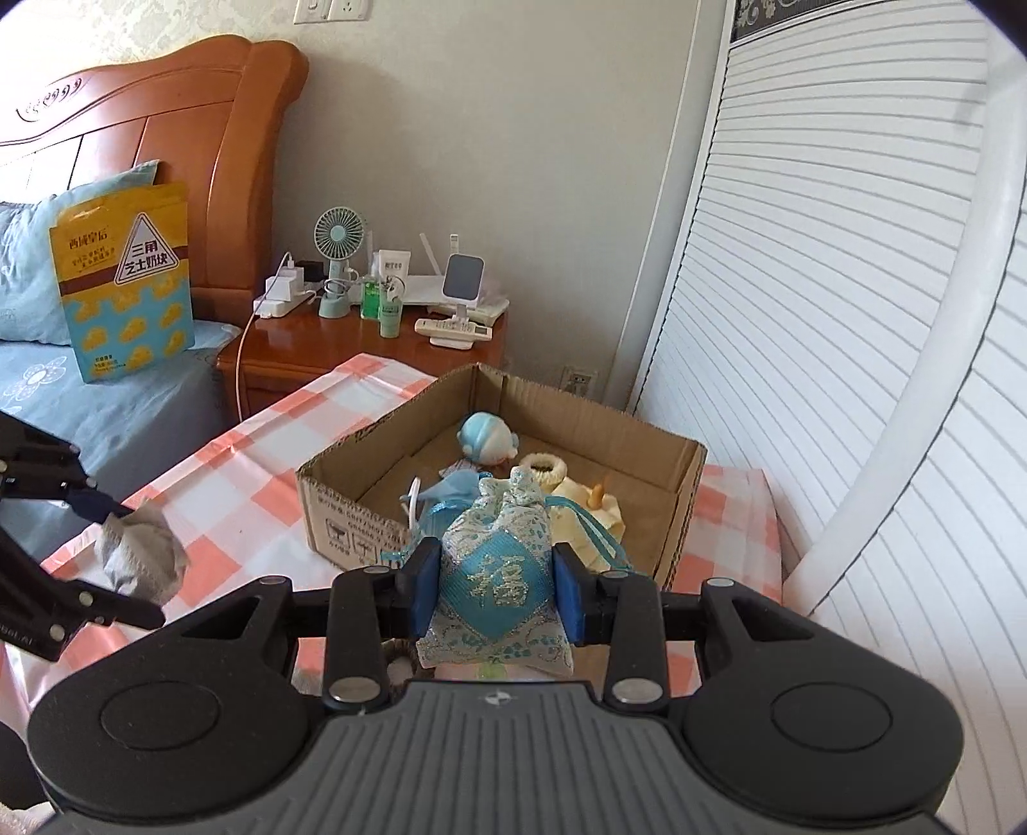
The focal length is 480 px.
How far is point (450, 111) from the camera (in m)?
0.815
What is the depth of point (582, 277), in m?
1.011
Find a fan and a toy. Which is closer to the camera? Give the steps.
Fan: pixel (340, 227), depth ≈ 79.1 cm
Toy: pixel (486, 439), depth ≈ 42.7 cm
Depths: 42.7 < 79.1
Closer: toy
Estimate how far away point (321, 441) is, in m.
0.468
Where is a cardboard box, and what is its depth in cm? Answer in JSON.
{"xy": [386, 465], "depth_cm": 41.2}
